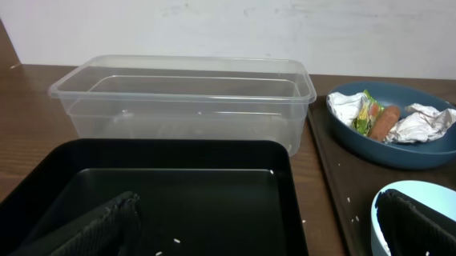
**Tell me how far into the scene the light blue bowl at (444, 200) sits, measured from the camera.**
~10.0 in.

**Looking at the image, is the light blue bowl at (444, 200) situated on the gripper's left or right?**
Right.

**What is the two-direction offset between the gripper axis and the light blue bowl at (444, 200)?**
Right 7.3 in; down 4.6 in.

